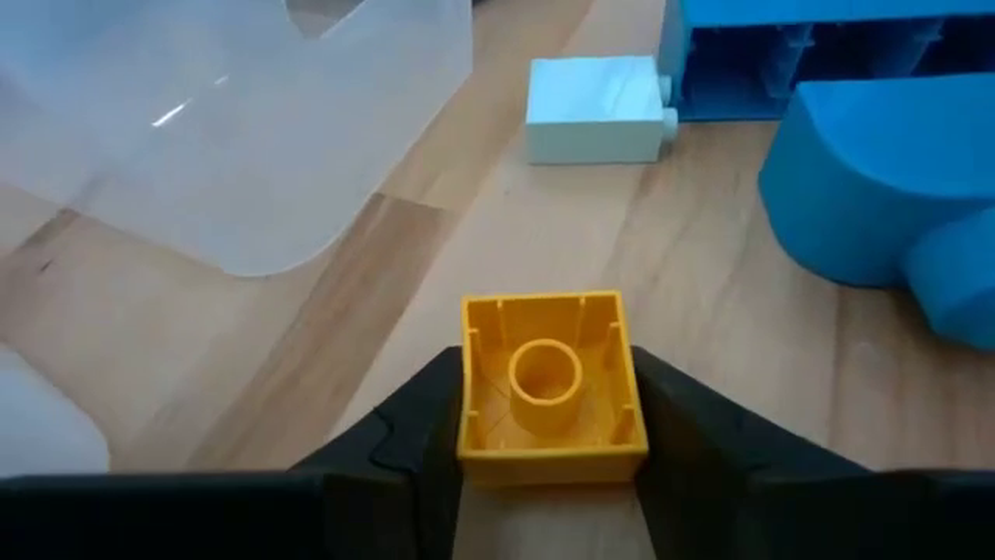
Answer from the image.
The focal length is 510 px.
Question: Quick check: the pale mint brick wider than 7.7 cm? True or false? Not visible? Then just say "absent".
Answer: False.

Question: Camera-to-small yellow brick range? Answer in centimeters. Roughly is fine. Leave out the unit. Not visible? Then just say "absent".
Answer: 10

